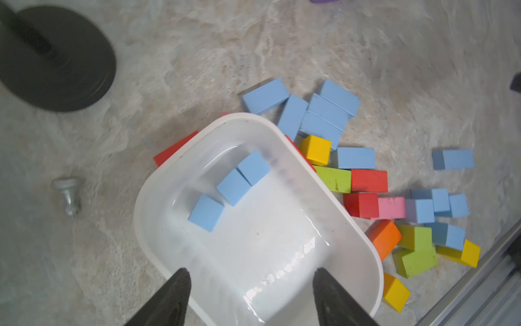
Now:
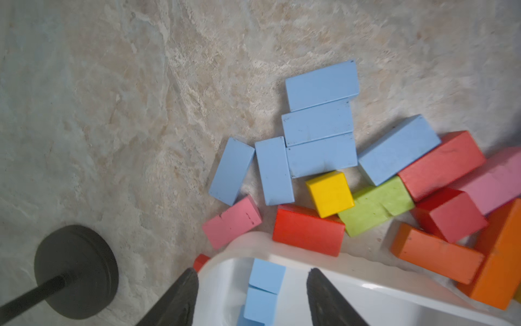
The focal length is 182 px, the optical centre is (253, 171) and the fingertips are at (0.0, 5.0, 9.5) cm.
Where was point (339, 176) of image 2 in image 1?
[328, 142]
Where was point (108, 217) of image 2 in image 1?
[137, 49]
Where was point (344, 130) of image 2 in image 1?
[339, 127]
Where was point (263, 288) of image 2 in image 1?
[244, 175]
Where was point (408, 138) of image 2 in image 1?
[363, 155]
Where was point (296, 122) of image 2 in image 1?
[319, 102]
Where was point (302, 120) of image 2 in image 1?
[323, 104]
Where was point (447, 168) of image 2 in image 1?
[372, 183]
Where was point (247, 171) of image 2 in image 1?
[272, 107]
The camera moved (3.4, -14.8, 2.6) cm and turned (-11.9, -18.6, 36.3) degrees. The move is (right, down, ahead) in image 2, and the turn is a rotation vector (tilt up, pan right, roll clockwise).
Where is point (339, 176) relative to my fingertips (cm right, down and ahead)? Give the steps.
Match in image 1: (328, 142)
Lens distortion: small
With the camera's turn undone = (328, 142) rotated by (11.9, 18.6, -36.3) degrees = (359, 20)
Shift in y = 20 - 176 = -156 px
Pixels from centre = 20 - 171 = -151 px
Depth = (focal length * move down - pixels from centre * move ahead) / shift = (182 * (-14.8) - (-151) * 2.6) / (-156) = (-2693.6 - (-392.6)) / (-156) = -2301 / (-156) = 14.8 cm
Right of the camera = (x - centre x) * depth / focal length = (339 - 253) * 14.8 / 182 = 7.0 cm
Down from the camera = (y - centre y) * depth / focal length = (176 - 171) * 14.8 / 182 = 0.4 cm
From the fingertips = (right, down, depth) - fingertips = (7.0, 0.4, 14.8) - (0.0, 5.0, 9.5) = (7.0, -4.6, 5.3) cm
Between the fingers? no
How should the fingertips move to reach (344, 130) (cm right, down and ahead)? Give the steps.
Match in image 1: (339, 127)
Lens distortion: small
With the camera's turn undone = (339, 127) rotated by (11.9, 18.6, -36.3) degrees = (362, -10)
Shift in y = -10 - 130 = -140 px
Pixels from centre = -10 - 171 = -181 px
Depth = (focal length * move down - pixels from centre * move ahead) / shift = (182 * (-14.8) - (-181) * 2.6) / (-140) = (-2693.6 - (-470.6)) / (-140) = -2223 / (-140) = 15.9 cm
Right of the camera ~ 8.0 cm
Down from the camera ~ -3.4 cm
From the fingertips = (right, down, depth) - fingertips = (8.0, -3.4, 15.9) - (0.0, 5.0, 9.5) = (8.0, -8.4, 6.4) cm
Between the fingers? no
